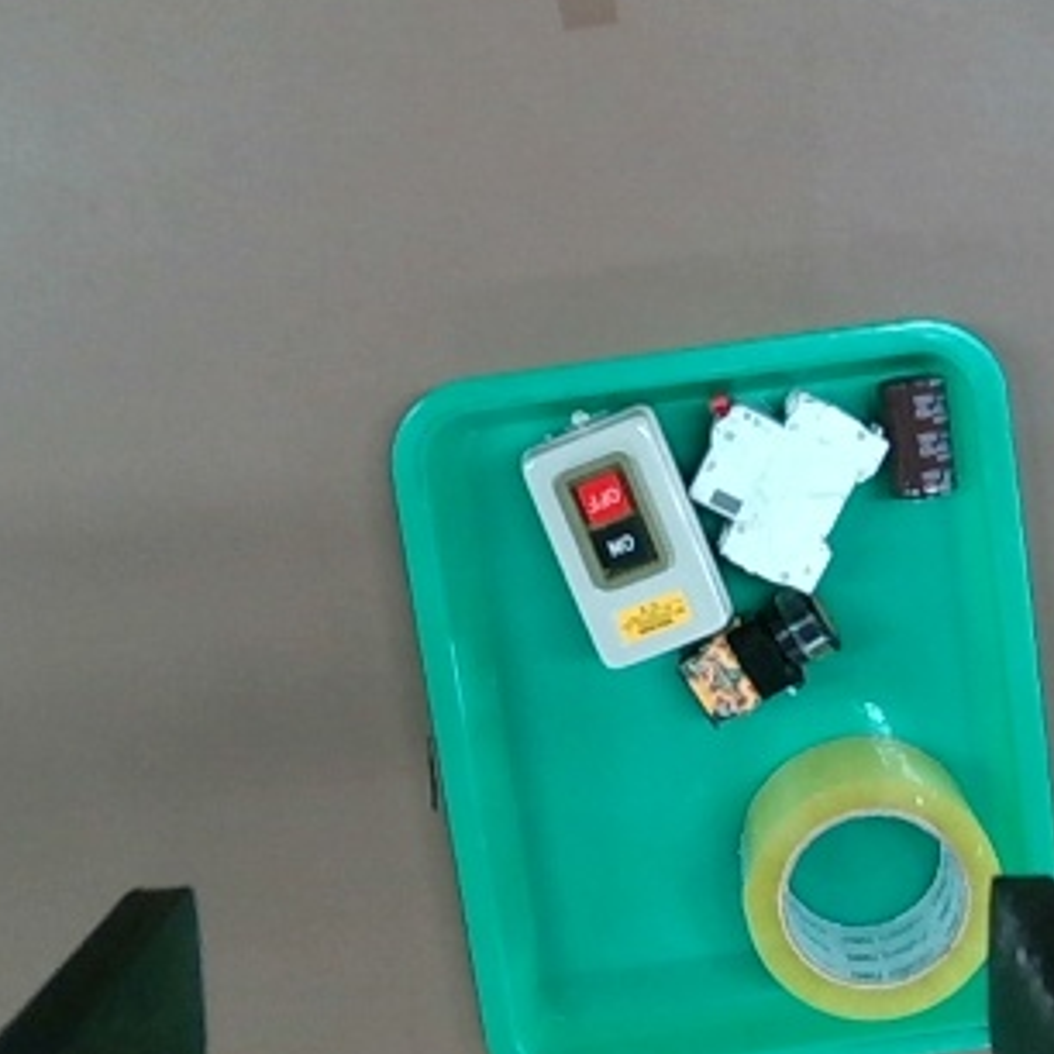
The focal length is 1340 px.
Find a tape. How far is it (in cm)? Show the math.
Location: (862, 973)
Edge pixels: (871, 738), (871, 1017)
Span in the image = 1017 - 738 = 279 px
True span ≈ 11.9 cm
Distance from the camera = focal length · true span / span in the image = 1340 · 11.9 / 279 = 57.2 cm
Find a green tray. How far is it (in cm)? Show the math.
Location: (594, 793)
Edge pixels: (434, 753), (1038, 672)
Span in the image = √((1038 - 434)² + (753 - 672)²) = 609 px
True span ≈ 26.5 cm
Distance from the camera = focal length · true span / span in the image = 1340 · 26.5 / 609 = 58.3 cm
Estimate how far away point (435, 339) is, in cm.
58.8
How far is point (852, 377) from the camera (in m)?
0.583
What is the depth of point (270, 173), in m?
0.579
